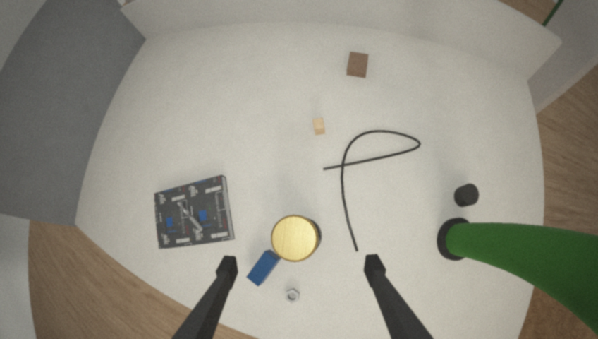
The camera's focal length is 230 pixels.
Question: The book seen at (x=199, y=205) or the can seen at (x=295, y=238), which one's closer?
Answer: the can

Question: What's the depth to the block seen at (x=263, y=267)?
Answer: ~15.5 inches

Question: What's the distance to the point at (x=375, y=102) from the camera position?
Answer: ~19.0 inches

Question: Could you check which is nearer to the camera, the point at (x=130, y=334) or the point at (x=438, y=284)?
Answer: the point at (x=438, y=284)

Question: Need to know the nearer one: the point at (x=125, y=217) or the cylinder seen at (x=466, y=195).
Answer: the cylinder seen at (x=466, y=195)

Question: The point at (x=258, y=299) is how far from the camera?
Answer: ~16.3 inches

